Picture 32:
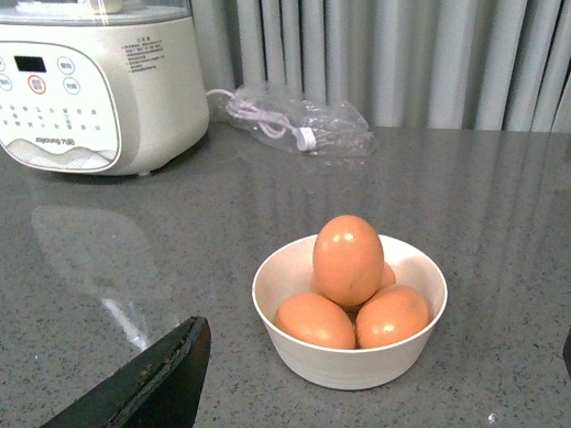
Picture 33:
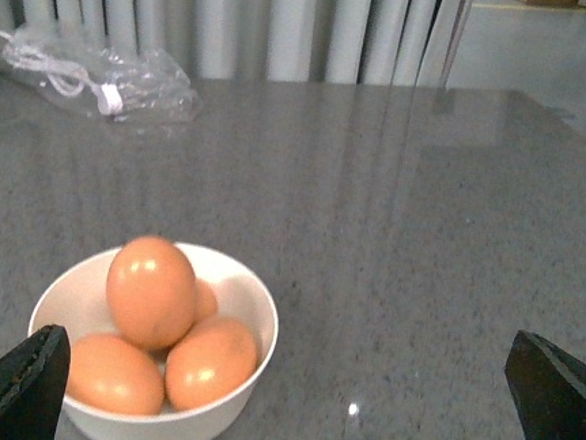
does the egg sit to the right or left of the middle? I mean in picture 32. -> right
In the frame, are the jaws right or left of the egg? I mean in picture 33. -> right
